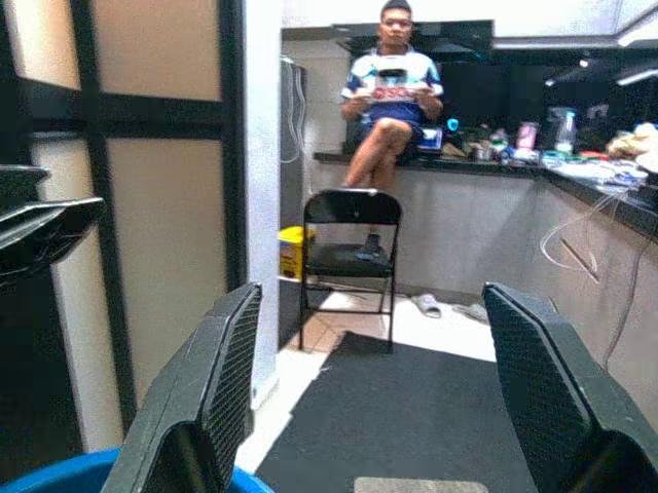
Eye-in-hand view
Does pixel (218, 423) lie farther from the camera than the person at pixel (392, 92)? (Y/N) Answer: N.
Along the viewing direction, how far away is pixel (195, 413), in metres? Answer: It's about 0.068 metres away.
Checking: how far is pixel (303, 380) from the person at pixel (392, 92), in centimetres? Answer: ~122.2 centimetres
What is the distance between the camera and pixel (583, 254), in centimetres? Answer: I'd estimate 118.9 centimetres.
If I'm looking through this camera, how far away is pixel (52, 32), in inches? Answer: 26.2 inches from the camera.
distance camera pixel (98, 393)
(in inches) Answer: Somewhere near 32.8 inches.
